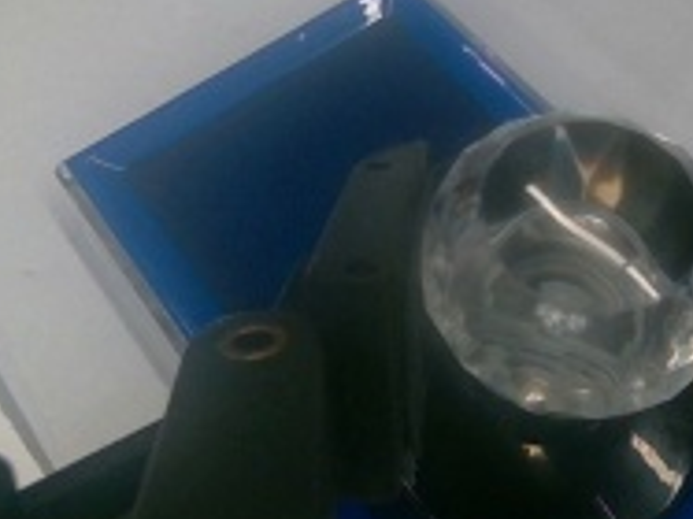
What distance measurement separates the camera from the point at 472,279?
8.5 cm

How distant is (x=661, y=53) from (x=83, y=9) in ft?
0.475

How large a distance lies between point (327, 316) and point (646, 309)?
3.2 centimetres

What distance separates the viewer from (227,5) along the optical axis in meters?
0.207

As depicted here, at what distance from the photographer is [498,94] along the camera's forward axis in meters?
0.166

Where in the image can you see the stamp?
(572, 302)

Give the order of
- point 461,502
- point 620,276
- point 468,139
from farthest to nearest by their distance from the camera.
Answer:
1. point 468,139
2. point 461,502
3. point 620,276

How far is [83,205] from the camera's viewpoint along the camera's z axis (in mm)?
174

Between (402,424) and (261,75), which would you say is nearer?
(402,424)

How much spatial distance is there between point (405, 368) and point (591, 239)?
2.4 cm

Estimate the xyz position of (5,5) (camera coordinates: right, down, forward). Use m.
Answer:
(-0.084, -0.064, 0.216)

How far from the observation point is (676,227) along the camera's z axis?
8.1cm

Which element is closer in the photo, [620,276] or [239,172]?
[620,276]

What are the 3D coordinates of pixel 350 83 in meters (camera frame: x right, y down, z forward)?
(0.001, -0.038, 0.175)

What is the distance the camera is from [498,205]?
86mm

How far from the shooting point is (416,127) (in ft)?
0.547

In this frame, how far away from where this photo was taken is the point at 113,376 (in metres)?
0.169

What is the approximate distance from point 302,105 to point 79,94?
0.194 feet
